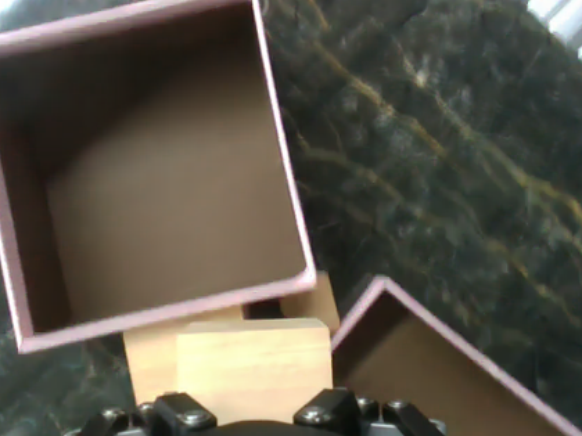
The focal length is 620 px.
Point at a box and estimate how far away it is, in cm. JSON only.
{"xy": [148, 224], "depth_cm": 36.3}
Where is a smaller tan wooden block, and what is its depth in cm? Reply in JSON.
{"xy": [148, 341], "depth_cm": 30.8}
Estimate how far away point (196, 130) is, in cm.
36.2
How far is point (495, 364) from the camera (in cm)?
35.6
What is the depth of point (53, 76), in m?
0.359
